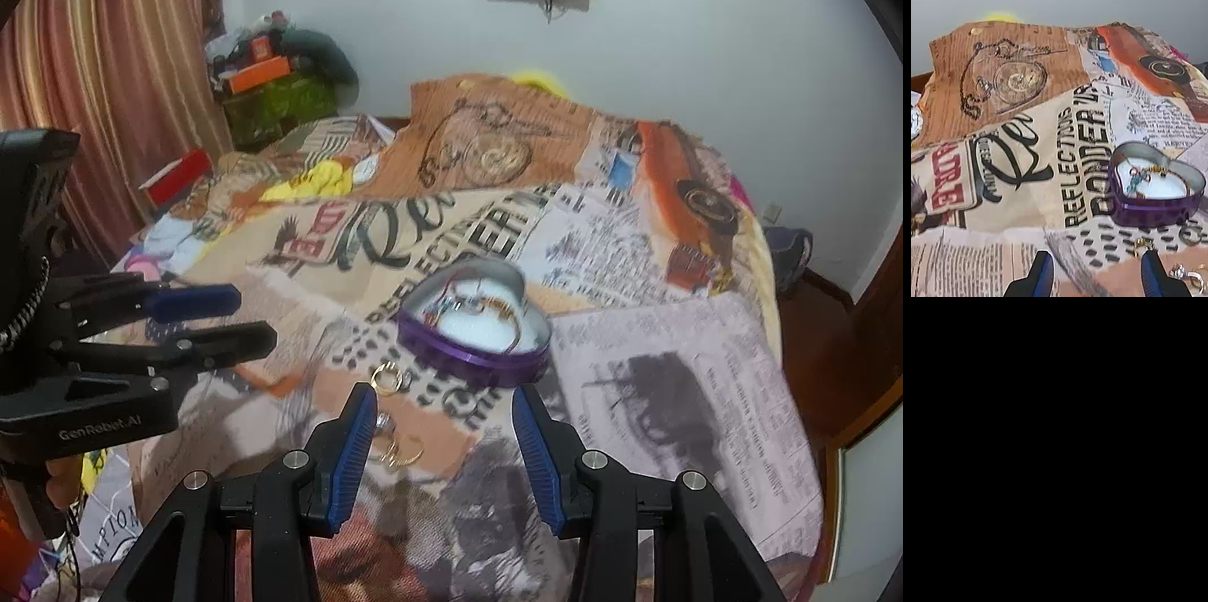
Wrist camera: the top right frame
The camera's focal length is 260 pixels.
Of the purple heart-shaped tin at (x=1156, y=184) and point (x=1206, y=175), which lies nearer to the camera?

The purple heart-shaped tin at (x=1156, y=184)

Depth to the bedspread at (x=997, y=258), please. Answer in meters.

0.199m

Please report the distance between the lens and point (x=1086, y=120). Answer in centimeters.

35.5cm

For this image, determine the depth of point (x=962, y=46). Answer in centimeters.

60.3cm

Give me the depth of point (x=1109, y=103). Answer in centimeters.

38.9cm

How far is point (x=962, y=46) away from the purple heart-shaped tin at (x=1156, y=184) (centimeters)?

59.1cm

